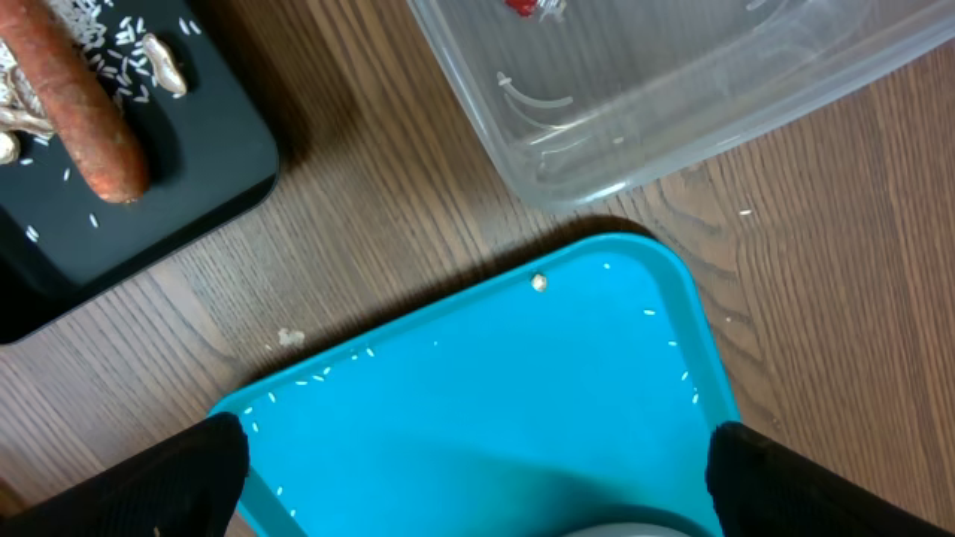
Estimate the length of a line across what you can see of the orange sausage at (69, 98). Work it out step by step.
True span ≈ 2.3 cm
Opposite edges: (48, 113), (95, 82)
Span in pixels = √((95 − 48)² + (113 − 82)²) = 56 px
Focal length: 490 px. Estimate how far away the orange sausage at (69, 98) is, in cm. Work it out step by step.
Distance from the camera = focal length × true span ÷ span in pixels = 490 × 2.3 ÷ 56 = 20.1 cm
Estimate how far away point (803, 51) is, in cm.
23.4
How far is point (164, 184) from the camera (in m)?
0.247
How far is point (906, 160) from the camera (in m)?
0.259
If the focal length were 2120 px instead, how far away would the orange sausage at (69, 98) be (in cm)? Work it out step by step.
Distance from the camera = focal length × true span ÷ span in pixels = 2120 × 2.3 ÷ 56 = 87.1 cm
